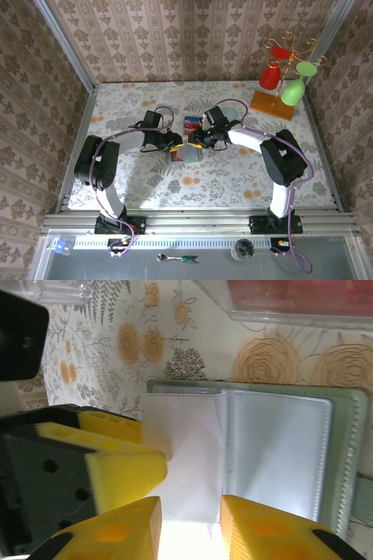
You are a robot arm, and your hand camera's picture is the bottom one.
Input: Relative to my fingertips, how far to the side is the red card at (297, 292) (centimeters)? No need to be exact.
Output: Close to 5cm right.
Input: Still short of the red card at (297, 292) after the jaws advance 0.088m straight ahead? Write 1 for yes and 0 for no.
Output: 0
